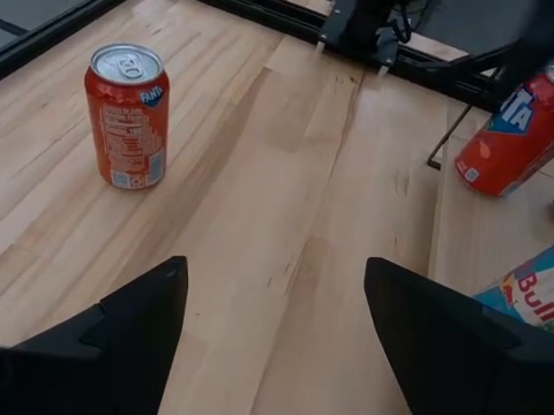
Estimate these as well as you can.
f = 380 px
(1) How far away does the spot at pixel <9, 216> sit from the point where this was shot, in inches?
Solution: 12.0 inches
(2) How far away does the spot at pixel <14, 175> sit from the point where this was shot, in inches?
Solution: 13.0 inches
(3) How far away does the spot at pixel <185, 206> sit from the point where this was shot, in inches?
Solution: 14.1 inches
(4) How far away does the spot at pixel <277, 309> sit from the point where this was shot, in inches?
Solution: 12.6 inches
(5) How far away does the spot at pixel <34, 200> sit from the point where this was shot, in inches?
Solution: 12.6 inches
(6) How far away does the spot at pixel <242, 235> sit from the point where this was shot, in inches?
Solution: 14.0 inches
